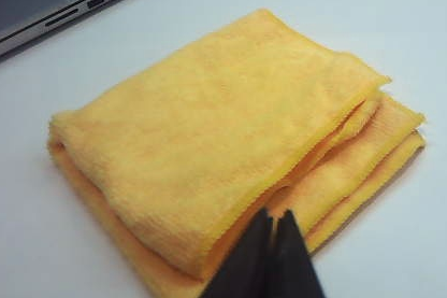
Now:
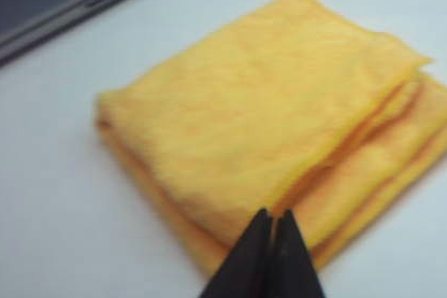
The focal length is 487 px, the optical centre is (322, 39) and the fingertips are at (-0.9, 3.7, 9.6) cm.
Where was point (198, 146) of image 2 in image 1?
[154, 169]
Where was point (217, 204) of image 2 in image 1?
[171, 228]
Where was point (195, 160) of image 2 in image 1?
[150, 183]
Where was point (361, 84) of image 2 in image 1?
[321, 103]
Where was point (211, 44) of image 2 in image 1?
[172, 64]
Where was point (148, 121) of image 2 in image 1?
[104, 143]
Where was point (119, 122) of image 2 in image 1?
[75, 144]
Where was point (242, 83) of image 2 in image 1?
[202, 103]
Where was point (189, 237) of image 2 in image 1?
[141, 261]
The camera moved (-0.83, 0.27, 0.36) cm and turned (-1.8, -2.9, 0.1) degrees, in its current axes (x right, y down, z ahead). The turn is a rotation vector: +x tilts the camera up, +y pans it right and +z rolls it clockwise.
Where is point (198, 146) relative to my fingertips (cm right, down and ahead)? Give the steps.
Match in image 1: (154, 169)
Lens distortion: small
Without the rotation = (154, 169) rotated by (1.8, 2.9, -0.1) degrees = (183, 151)
Parallax in x = 183 − 198 = -15 px
Pixels from centre = 183 − 322 = -139 px
Depth = (focal length × move right − pixels from centre × move ahead) / parallax = (487 × (-0.83) − (-139) × 0.36) / (-15) = (-404.21 − (-50.04)) / (-15) = -354.17 / (-15) = 23.6 cm
Right of the camera = (x − centre x) × depth / focal length = (198 − 322) × 23.6 / 487 = -6.0 cm
Down from the camera = (y − centre y) × depth / focal length = (146 − 39) × 23.6 / 487 = 5.2 cm
Offset = (right, down, depth) − fingertips = (-6.0, 5.2, 23.6) − (-0.9, 3.7, 9.6) = (-5.1, 1.5, 14.0) cm
Between the fingers? no
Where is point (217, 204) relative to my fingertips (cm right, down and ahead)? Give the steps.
Match in image 1: (171, 228)
Lens distortion: small
Without the rotation = (171, 228) rotated by (1.8, 2.9, -0.1) degrees = (199, 208)
Parallax in x = 199 − 217 = -18 px
Pixels from centre = 199 − 322 = -123 px
Depth = (focal length × move right − pixels from centre × move ahead) / parallax = (487 × (-0.83) − (-123) × 0.36) / (-18) = (-404.21 − (-44.28)) / (-18) = -359.93 / (-18) = 20.0 cm
Right of the camera = (x − centre x) × depth / focal length = (217 − 322) × 20.0 / 487 = -4.3 cm
Down from the camera = (y − centre y) × depth / focal length = (204 − 39) × 20.0 / 487 = 6.8 cm
Offset = (right, down, depth) − fingertips = (-4.3, 6.8, 20.0) − (-0.9, 3.7, 9.6) = (-3.4, 3.1, 10.4) cm
Between the fingers? no
